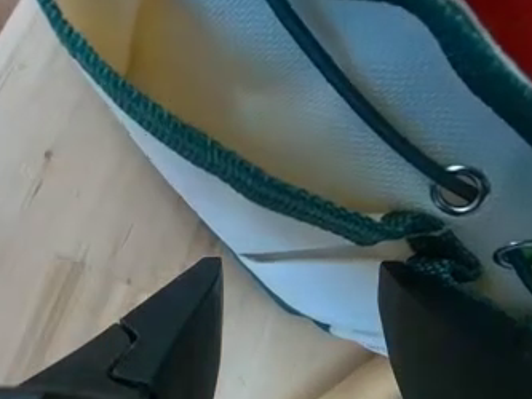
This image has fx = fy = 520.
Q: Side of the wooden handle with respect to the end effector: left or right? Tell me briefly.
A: It's right for the wooden handle.
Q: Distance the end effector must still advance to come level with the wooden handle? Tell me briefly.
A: 76 mm in the pointing direction.
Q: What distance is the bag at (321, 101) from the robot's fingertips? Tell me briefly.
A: Looks like 41 mm.
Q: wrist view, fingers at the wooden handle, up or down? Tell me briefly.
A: Down.
